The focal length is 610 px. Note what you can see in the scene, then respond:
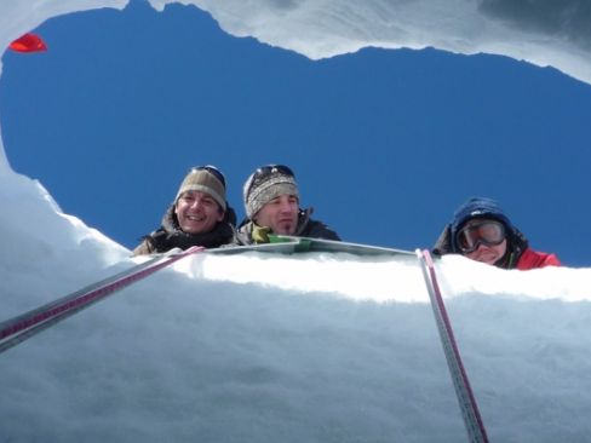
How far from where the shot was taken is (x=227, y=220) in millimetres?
5133

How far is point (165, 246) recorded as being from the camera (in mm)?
4702

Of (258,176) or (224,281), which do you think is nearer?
(224,281)

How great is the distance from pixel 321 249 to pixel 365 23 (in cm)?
153

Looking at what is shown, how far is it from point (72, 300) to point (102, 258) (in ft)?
4.51

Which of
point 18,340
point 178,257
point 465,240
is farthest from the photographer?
point 465,240

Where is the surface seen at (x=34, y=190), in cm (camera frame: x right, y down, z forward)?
(-167, -20, 400)

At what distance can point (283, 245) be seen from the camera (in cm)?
404

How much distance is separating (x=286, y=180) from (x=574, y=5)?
246 centimetres

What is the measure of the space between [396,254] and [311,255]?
59 centimetres

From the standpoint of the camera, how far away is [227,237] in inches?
191

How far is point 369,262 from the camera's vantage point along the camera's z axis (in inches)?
154

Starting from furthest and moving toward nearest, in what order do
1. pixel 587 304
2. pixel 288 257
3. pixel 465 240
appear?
1. pixel 465 240
2. pixel 288 257
3. pixel 587 304

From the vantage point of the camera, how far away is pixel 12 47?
17.2ft

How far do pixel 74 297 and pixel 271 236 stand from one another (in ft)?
7.80

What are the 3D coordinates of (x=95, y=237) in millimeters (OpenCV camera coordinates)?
(-1212, 99, 3761)

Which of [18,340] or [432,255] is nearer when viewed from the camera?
[18,340]

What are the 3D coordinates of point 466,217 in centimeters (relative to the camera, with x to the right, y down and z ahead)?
(133, -3, 463)

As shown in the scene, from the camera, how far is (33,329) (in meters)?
1.65

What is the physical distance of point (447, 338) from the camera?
1778 mm

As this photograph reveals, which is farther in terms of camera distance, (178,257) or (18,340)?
(178,257)

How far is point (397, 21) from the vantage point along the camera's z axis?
3.41 metres

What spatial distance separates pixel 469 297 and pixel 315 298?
76cm
